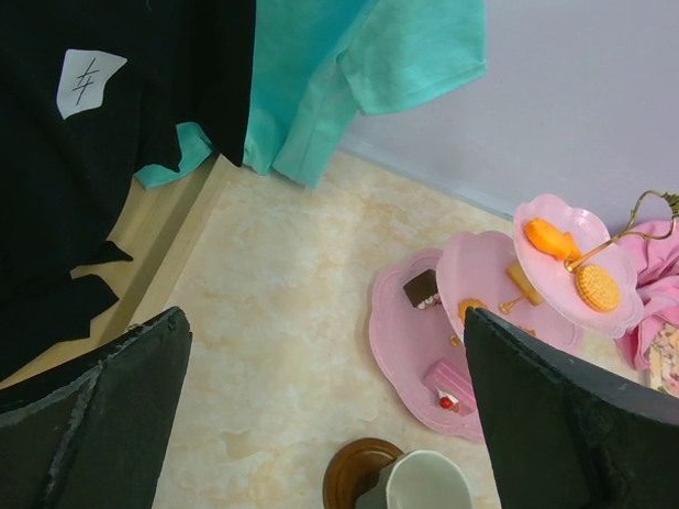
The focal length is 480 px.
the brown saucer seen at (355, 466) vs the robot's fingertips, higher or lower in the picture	Lower.
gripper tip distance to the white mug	0.355 m.
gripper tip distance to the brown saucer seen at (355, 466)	0.401 m.
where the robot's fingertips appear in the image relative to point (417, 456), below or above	Above.
